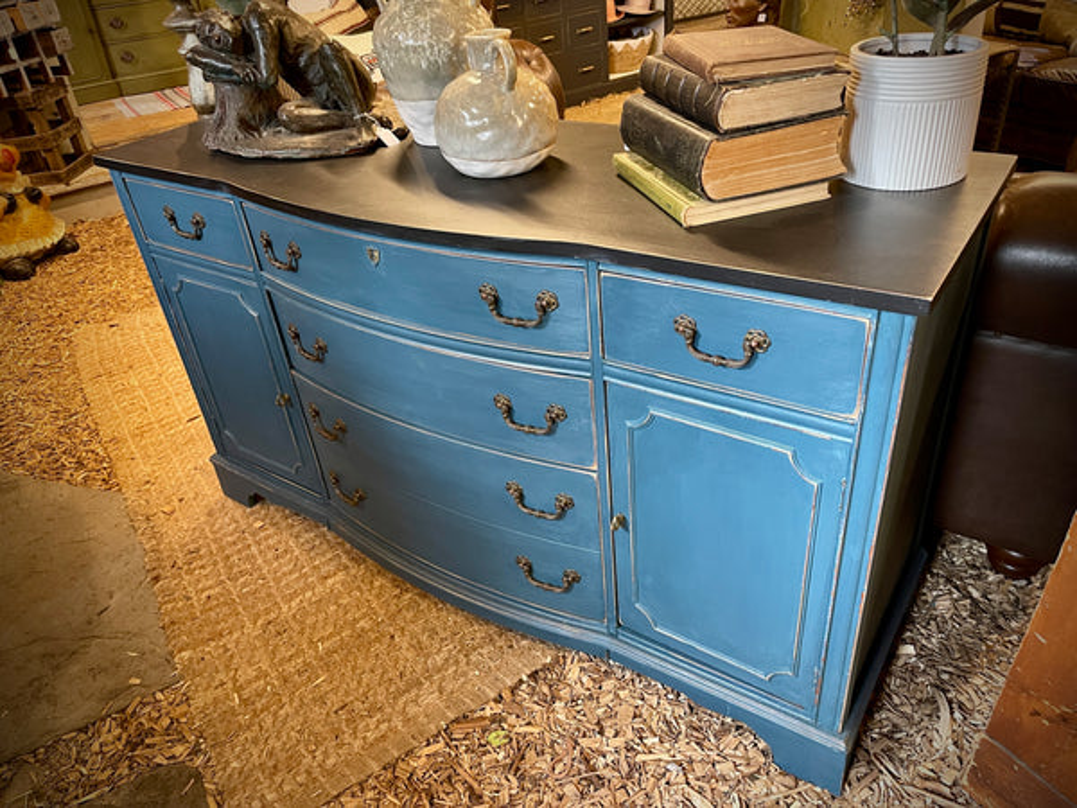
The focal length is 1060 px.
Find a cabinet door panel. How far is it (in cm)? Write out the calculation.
Pixel: (727, 535)
Opposite edges: (663, 395), (799, 708)
Span in the image = √((799 − 663)² + (708 − 395)²) = 341 px
Physical span ≈ 56.4 cm
Distance from the camera = focal length × physical span ÷ span in the image = 1060 × 56.4 ÷ 341 = 175.3 cm
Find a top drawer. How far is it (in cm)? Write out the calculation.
Pixel: (428, 284)
Opposite edges: (252, 237), (586, 320)
Span in the image = √((586 − 252)² + (320 − 237)²) = 344 px
Physical span ≈ 58.0 cm
Distance from the camera = focal length × physical span ÷ span in the image = 1060 × 58.0 ÷ 344 = 178.7 cm
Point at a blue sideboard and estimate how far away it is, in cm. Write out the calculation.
Pixel: (587, 397)
Opposite edges: (142, 254), (918, 512)
Span in the image = √((918 − 142)² + (512 − 254)²) = 818 px
Physical span ≈ 140.0 cm
Distance from the camera = focal length × physical span ÷ span in the image = 1060 × 140.0 ÷ 818 = 181.4 cm
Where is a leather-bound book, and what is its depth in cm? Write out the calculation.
Pixel: (733, 149)
Opposite edges: (621, 139), (844, 166)
Span in the image = √((844 − 621)² + (166 − 139)²) = 225 px
Physical span ≈ 33.9 cm
Distance from the camera = focal length × physical span ÷ span in the image = 1060 × 33.9 ÷ 225 = 159.7 cm
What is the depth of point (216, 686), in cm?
218.9
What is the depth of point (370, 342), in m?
1.954
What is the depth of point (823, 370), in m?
1.484
